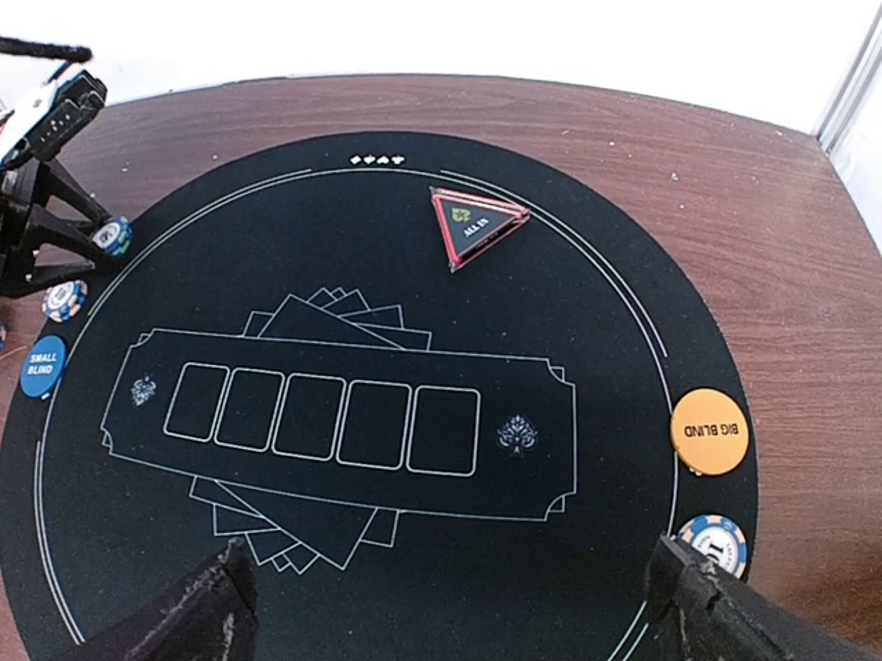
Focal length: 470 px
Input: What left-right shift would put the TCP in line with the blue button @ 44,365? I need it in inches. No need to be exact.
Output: 11 inches left
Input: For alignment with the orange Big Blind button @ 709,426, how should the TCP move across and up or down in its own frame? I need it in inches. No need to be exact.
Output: 5 inches right, 2 inches down
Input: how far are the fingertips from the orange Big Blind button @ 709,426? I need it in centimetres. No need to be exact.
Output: approx. 19 centimetres
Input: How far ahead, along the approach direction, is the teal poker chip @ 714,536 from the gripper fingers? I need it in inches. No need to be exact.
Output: approx. 3 inches
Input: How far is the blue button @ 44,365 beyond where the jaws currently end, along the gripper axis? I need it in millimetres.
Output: approx. 150 millimetres
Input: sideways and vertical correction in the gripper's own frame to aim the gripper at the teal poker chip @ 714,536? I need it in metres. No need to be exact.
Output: 0.13 metres right, 0.08 metres down
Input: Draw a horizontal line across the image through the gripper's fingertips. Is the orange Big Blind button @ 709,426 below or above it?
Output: above
